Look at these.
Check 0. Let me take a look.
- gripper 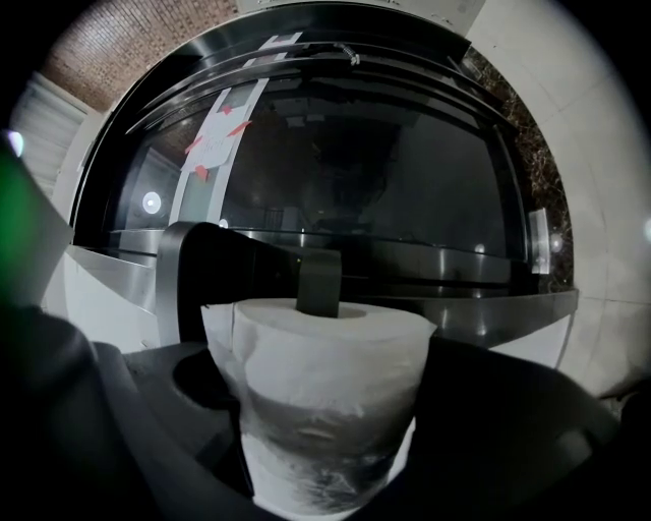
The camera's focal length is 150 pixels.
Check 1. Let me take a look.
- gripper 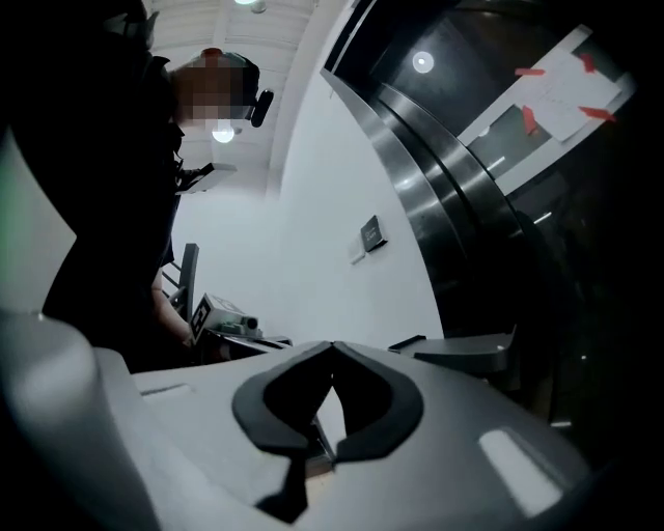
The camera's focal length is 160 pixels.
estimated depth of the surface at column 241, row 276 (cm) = 269.2
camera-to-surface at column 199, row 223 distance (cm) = 269.9
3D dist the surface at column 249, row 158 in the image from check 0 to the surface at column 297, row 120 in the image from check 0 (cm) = 20.1
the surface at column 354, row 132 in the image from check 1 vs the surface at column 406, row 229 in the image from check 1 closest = surface at column 406, row 229 in the image from check 1
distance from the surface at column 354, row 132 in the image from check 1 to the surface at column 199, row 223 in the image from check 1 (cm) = 365.3
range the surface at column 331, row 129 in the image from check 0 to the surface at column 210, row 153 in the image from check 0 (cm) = 42.8
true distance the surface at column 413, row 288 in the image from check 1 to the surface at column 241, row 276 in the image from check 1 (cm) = 304.6
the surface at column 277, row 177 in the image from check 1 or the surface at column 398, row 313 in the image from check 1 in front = surface at column 398, row 313 in the image from check 1
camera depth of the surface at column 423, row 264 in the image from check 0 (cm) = 35.9
